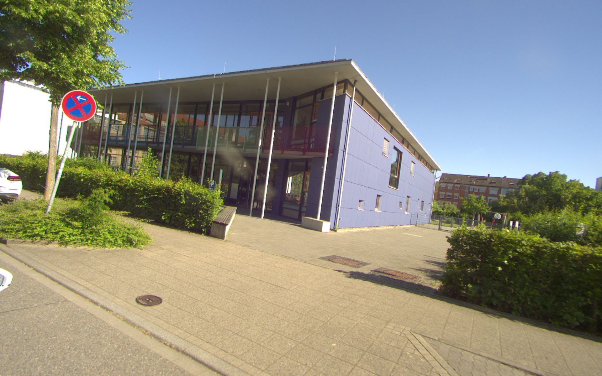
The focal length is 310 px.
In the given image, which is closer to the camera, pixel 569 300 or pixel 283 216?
pixel 569 300

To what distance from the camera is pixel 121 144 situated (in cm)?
2314

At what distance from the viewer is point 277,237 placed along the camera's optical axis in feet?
32.5

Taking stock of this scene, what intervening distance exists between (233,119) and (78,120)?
63.3 ft

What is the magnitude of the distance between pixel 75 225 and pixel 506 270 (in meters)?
7.50

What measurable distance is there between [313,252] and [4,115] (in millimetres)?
39031

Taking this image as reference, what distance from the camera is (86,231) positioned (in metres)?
5.89

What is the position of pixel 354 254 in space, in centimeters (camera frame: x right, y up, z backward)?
(145, -157, -861)

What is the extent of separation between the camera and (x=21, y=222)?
5.62 meters

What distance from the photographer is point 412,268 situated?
25.4 feet

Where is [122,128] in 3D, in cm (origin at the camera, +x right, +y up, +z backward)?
(-1344, 491, -2316)

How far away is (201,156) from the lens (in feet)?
70.9

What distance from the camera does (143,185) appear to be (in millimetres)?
9987

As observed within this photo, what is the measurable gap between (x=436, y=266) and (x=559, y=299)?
13.2 ft

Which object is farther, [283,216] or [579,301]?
[283,216]

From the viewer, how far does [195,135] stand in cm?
1900

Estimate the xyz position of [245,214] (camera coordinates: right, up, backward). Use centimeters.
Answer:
(-303, -94, -1633)

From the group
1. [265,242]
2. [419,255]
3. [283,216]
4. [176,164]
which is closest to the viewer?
[265,242]

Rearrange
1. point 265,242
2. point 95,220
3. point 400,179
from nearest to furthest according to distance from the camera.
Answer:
1. point 95,220
2. point 265,242
3. point 400,179

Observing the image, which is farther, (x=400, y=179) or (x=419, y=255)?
(x=400, y=179)

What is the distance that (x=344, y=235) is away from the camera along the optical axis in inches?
516

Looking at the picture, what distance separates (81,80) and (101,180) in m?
5.54

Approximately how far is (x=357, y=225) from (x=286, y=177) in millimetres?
4783
